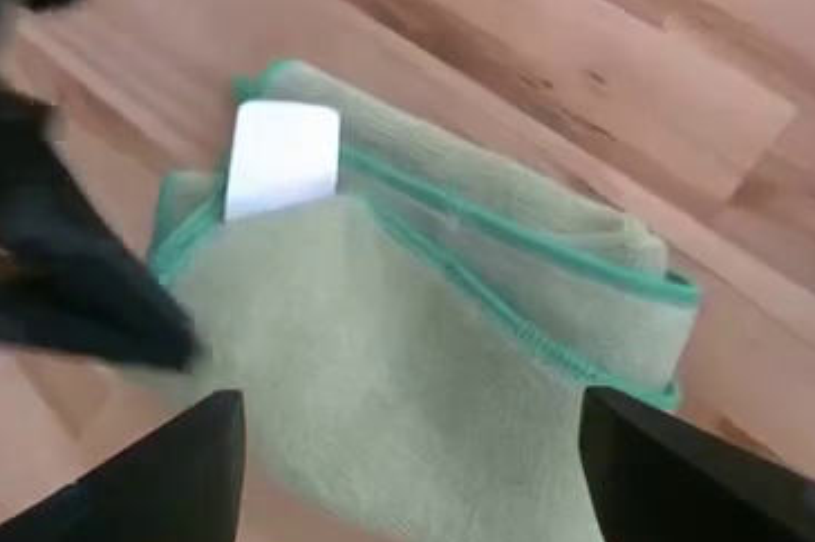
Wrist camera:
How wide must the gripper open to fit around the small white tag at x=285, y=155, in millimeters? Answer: Probably around 38 millimeters.
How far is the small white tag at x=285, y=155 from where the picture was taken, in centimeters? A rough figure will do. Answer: 25 centimeters or so.
